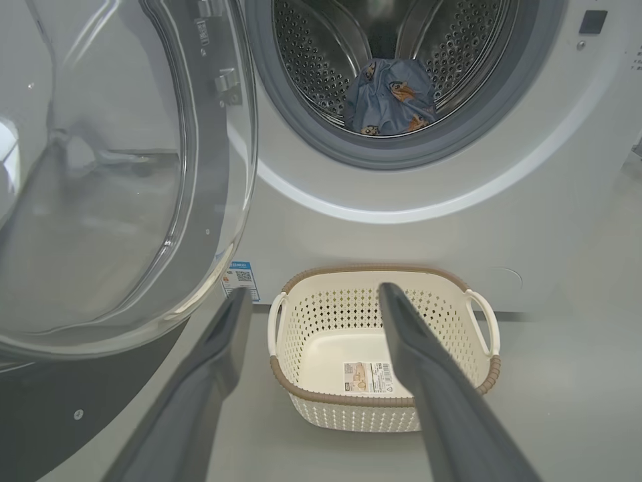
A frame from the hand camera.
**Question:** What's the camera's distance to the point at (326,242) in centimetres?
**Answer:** 53.4

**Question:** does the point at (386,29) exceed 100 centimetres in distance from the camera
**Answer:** no

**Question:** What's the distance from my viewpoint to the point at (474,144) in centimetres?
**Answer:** 44.3

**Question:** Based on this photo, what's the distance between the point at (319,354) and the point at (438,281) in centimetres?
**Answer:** 22.4

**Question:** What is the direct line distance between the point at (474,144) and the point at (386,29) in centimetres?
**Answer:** 32.6

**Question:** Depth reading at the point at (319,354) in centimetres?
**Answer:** 52.3

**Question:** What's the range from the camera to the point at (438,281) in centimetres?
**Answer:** 53.0

